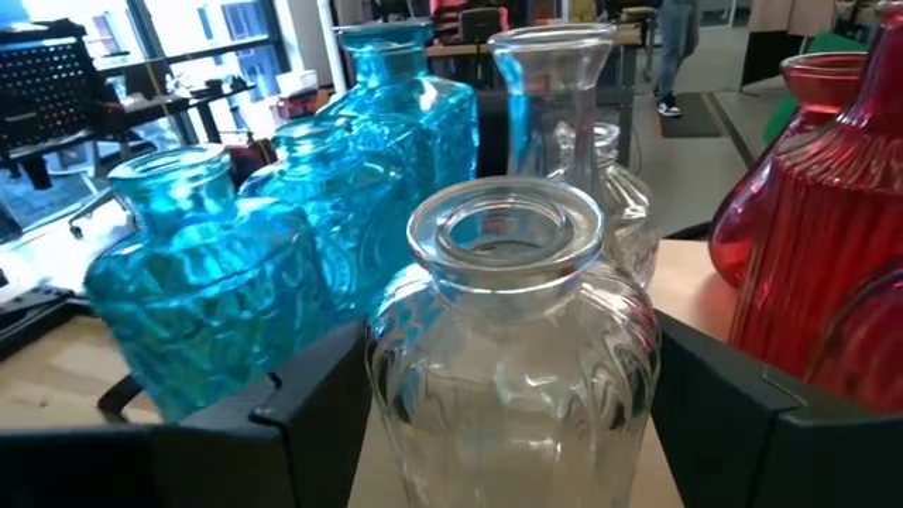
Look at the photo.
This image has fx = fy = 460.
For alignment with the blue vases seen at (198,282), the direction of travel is left.
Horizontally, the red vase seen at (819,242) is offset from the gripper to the right.
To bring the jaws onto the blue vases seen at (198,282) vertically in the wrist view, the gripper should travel 0.5 centimetres up.
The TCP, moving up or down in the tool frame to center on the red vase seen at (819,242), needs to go 1.3 centimetres up.
